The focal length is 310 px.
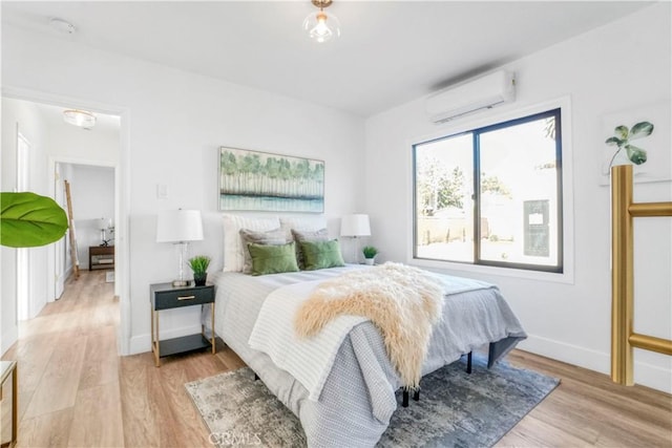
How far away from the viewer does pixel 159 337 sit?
2730mm

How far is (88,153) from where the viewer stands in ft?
15.4

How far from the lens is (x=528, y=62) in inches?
109

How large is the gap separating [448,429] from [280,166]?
9.40ft

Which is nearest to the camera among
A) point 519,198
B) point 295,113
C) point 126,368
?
point 126,368

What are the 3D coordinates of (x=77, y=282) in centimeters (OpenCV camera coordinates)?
(-468, 106, 566)

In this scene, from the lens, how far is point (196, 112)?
10.1 ft

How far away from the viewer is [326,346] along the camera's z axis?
145 cm

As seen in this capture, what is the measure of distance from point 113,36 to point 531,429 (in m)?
3.89

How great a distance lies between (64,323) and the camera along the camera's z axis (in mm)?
3402

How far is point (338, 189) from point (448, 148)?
4.73ft

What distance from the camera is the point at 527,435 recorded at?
166 centimetres

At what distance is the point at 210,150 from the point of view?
10.3ft

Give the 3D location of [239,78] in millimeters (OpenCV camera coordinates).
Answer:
(-976, -1482, 3182)

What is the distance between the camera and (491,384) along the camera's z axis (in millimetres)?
2168

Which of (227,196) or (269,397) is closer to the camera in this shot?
(269,397)

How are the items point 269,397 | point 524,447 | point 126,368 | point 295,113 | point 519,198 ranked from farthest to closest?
point 295,113 > point 519,198 > point 126,368 > point 269,397 > point 524,447

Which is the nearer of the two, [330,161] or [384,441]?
[384,441]

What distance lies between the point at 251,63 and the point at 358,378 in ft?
9.13

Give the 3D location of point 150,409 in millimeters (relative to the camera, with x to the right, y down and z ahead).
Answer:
(-1108, 1111, 1873)

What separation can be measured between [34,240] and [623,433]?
8.80 ft

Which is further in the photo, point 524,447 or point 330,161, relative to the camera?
point 330,161

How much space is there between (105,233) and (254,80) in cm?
651
